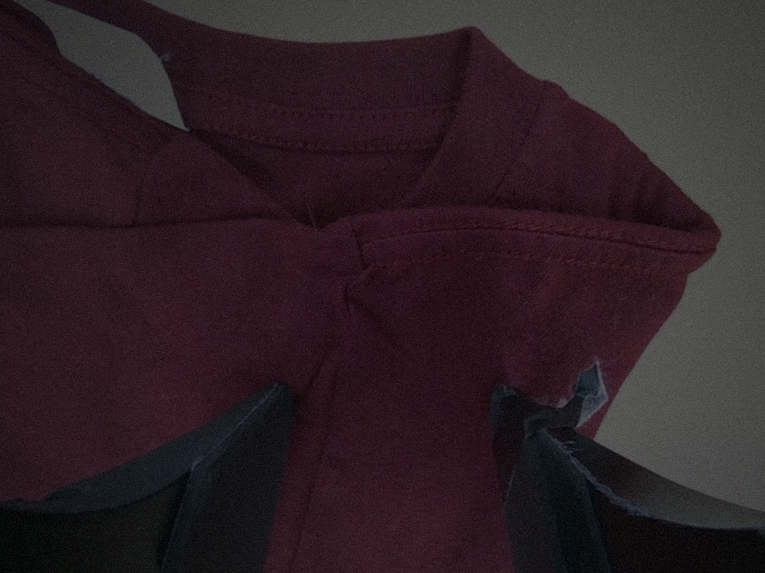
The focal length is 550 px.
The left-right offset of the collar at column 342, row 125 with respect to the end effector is 1 cm to the left.
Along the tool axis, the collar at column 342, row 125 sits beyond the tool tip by 4 cm.
